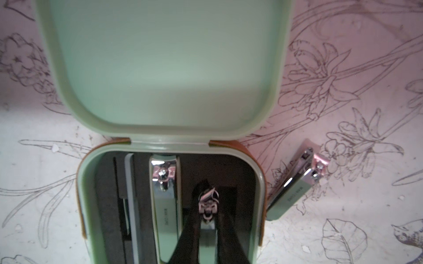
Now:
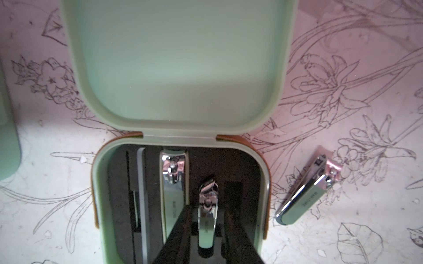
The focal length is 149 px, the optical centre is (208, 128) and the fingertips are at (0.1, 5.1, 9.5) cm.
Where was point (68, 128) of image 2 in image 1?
[38, 113]
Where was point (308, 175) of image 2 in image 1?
[294, 169]
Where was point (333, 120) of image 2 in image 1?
[322, 113]
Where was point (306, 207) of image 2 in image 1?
[292, 203]
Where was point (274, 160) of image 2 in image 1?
[260, 153]
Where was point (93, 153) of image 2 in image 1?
[66, 142]
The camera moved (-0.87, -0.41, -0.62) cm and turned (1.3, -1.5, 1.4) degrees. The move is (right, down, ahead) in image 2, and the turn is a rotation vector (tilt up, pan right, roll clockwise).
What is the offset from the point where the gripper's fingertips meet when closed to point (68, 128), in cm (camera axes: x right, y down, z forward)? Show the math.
Same point in image 1: (38, 113)
Lens distortion: small
Corrected for the turn = (38, 113) rotated by (-1.3, 1.5, -1.4) degrees = (47, 121)
Shift in x = 47 − 68 = -21 px
Pixels from centre = 47 − 208 = -161 px
Depth = (focal length × move right − pixels from centre × move ahead) / shift = (149 × (-0.87) − (-161) × (-0.62)) / (-21) = (-129.63 − 99.82) / (-21) = -229.45 / (-21) = 10.9 cm
Right of the camera = (x − centre x) × depth / focal length = (68 − 208) × 10.9 / 149 = -10.2 cm
Down from the camera = (y − centre y) × depth / focal length = (128 − 128) × 10.9 / 149 = 0.0 cm
From the fingertips = (right, down, depth) − fingertips = (-10.2, 0.0, 10.9) − (0.1, 5.1, 9.5) = (-10.3, -5.1, 1.4) cm
Between the fingers? no
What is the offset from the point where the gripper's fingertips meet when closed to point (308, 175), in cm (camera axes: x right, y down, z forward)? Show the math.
Same point in image 1: (294, 169)
Lens distortion: small
Corrected for the turn = (294, 169) rotated by (-1.3, 1.5, -1.4) degrees = (301, 171)
Shift in x = 301 − 308 = -7 px, too small to triangulate
Estimated depth ≈ 10.3 cm
Right of the camera ≈ 6.9 cm
Down from the camera ≈ 3.0 cm
From the fingertips = (right, down, depth) − fingertips = (6.9, 3.0, 10.3) − (0.1, 5.1, 9.5) = (6.8, -2.1, 0.8) cm
Between the fingers? no
